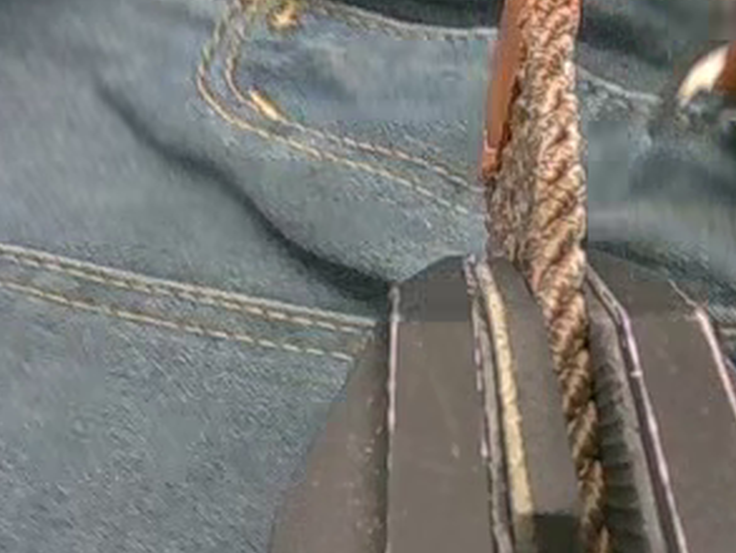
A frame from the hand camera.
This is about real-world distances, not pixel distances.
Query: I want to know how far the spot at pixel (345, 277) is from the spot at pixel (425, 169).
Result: about 2.4 centimetres
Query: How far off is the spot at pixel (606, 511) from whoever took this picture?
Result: about 6.7 centimetres
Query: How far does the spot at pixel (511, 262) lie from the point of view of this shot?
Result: about 8.4 centimetres
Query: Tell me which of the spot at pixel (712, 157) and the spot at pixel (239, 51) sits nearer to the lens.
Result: the spot at pixel (712, 157)
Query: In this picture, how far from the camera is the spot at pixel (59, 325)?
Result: about 17.1 centimetres
